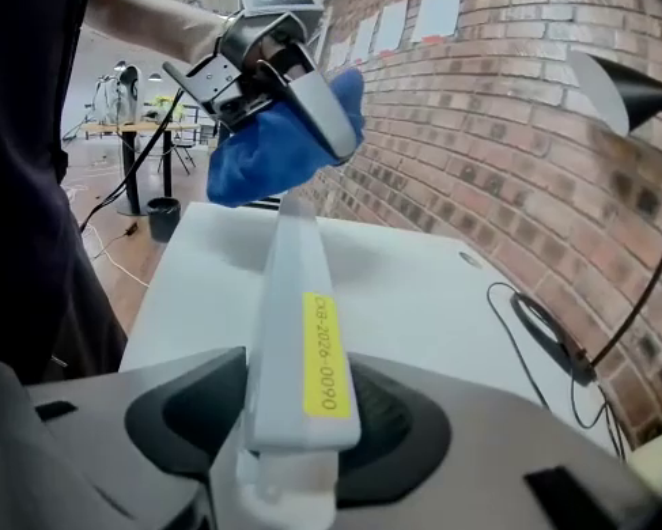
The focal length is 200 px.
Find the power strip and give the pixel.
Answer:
(299, 294)

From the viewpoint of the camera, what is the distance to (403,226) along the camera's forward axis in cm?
68.7

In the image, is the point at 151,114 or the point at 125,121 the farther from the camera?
the point at 151,114

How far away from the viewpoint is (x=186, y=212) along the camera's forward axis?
20.4cm

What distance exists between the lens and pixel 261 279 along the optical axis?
16.8 cm

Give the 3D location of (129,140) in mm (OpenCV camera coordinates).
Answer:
(-1396, -879, 862)

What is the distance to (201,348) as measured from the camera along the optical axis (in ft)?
0.34

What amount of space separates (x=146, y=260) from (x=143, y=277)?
6.30 inches

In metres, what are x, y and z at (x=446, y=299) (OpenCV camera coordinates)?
(0.145, 0.044, 0.250)

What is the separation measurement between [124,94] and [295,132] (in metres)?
1.50

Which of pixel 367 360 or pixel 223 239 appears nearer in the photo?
pixel 367 360

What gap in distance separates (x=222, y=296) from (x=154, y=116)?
1.65 m

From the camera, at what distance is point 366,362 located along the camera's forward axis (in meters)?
0.10

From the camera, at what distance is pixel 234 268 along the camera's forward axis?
0.541 ft

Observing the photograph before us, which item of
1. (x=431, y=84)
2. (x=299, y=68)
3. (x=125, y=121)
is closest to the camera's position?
(x=299, y=68)

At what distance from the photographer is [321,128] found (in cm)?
14.2

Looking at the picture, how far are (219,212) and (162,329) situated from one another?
0.574 feet

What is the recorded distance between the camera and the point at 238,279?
15.7 cm
